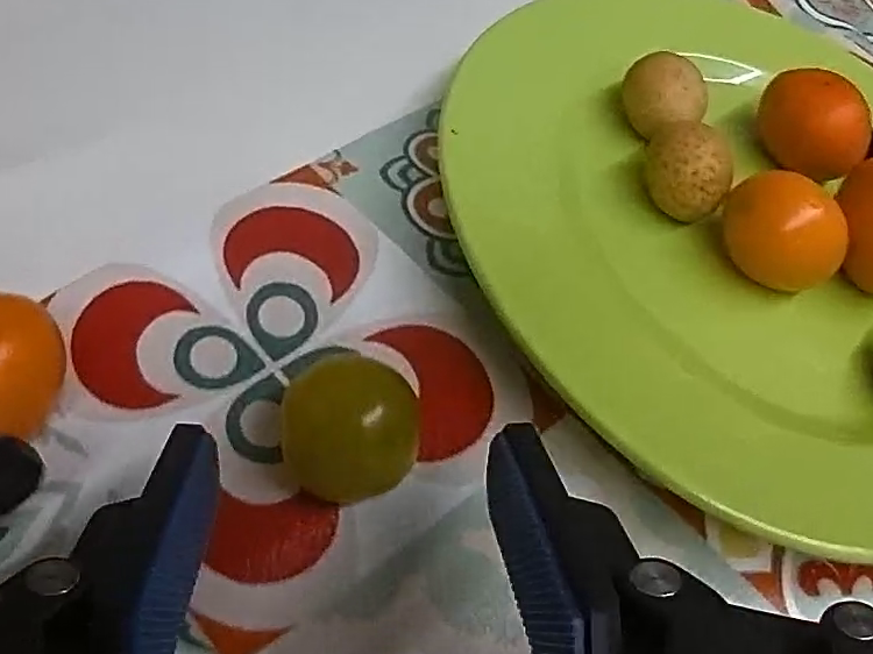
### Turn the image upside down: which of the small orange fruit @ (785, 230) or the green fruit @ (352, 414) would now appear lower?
the small orange fruit

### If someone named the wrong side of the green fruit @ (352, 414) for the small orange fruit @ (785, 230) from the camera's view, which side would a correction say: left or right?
right

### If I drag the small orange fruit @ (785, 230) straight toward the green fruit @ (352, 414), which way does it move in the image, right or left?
left

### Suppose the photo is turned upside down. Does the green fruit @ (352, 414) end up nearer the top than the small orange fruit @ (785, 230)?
yes

